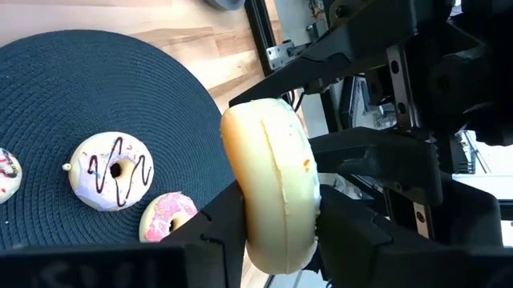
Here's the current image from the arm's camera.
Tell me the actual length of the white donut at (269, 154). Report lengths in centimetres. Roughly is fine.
7 centimetres

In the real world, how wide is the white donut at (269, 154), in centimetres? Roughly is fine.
3 centimetres

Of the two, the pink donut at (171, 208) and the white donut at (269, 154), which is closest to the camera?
the white donut

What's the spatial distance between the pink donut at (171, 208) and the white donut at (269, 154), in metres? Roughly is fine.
0.26 metres

